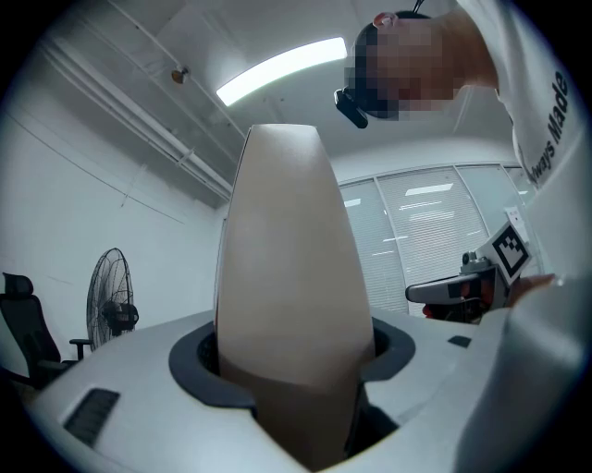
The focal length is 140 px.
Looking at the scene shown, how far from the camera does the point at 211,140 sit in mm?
2006

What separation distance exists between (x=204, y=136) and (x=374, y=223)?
2967mm

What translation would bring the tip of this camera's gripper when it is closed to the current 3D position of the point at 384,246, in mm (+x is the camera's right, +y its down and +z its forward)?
(833, 52, 1106)

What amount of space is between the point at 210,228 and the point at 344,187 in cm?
222.7

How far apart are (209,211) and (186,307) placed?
5.334 feet

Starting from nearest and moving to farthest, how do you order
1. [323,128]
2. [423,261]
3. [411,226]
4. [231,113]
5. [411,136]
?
[423,261] → [411,226] → [411,136] → [231,113] → [323,128]

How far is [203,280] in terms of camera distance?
6.081ft

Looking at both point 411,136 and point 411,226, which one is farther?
point 411,136

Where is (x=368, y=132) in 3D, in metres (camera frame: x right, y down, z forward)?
(1.134, -1.633, 1.775)

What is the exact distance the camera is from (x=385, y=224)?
1280 mm

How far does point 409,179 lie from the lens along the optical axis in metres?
1.317

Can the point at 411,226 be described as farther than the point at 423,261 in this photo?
Yes

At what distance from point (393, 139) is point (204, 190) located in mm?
3233

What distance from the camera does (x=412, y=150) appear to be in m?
1.419

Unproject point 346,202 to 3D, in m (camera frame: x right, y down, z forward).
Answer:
(0.564, -0.372, 1.523)

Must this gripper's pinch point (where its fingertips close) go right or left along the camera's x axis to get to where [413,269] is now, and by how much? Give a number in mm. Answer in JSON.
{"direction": "right", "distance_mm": 1061}

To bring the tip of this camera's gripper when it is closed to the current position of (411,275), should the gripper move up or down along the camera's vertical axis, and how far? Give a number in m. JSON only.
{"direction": "down", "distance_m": 0.315}

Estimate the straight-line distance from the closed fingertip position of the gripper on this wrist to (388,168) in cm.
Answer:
197.5

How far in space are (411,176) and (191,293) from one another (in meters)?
3.227

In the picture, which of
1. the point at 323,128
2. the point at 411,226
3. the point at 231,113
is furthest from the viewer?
the point at 323,128

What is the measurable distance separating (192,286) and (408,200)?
2933 mm

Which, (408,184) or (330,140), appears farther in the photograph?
(330,140)

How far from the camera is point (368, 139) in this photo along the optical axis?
1.726m

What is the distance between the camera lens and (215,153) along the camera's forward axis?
226.3cm

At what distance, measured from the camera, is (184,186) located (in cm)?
183.7

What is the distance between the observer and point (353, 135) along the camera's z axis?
1.857 metres

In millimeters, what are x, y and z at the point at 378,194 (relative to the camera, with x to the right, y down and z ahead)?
(923, -462, 1414)
